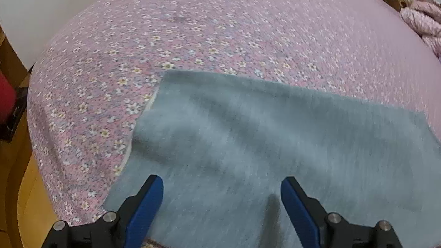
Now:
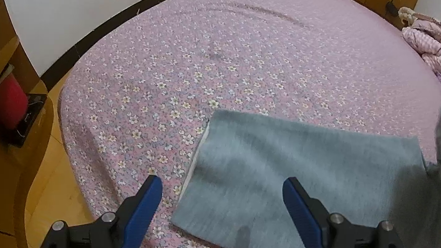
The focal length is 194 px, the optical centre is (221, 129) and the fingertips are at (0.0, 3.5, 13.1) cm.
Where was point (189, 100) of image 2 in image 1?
[141, 65]
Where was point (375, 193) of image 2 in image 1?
[381, 176]
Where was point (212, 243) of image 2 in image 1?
[152, 239]
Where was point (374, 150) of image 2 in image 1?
[377, 121]
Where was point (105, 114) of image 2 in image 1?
[58, 90]
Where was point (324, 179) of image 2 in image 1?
[312, 157]
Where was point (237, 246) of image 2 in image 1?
[182, 245]
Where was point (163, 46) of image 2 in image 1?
[126, 16]
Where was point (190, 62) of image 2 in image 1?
[149, 27]
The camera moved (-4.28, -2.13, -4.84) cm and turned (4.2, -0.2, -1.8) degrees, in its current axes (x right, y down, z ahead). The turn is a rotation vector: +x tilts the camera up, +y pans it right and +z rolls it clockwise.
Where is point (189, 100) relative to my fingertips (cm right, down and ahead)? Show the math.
In image 1: (141, 65)
Lens distortion: too large to triangulate
Estimated depth ≈ 23.6 cm
Right of the camera = (x - centre x) · depth / focal length = (189 - 221) · 23.6 / 194 = -3.9 cm
Down from the camera = (y - centre y) · depth / focal length = (100 - 129) · 23.6 / 194 = -3.5 cm
Offset = (right, down, depth) - fingertips = (-3.9, -3.5, 23.6) - (0.0, 3.5, 13.1) = (-3.9, -7.0, 10.5) cm
Between the fingers? no
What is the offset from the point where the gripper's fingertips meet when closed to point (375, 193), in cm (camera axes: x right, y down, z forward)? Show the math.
In image 1: (381, 176)
Lens distortion: too large to triangulate
Estimated depth ≈ 18.4 cm
Right of the camera ≈ 20.4 cm
Down from the camera ≈ 8.5 cm
Offset = (right, down, depth) - fingertips = (20.4, 8.5, 18.4) - (0.0, 3.5, 13.1) = (20.4, 5.0, 5.3) cm
Between the fingers? no
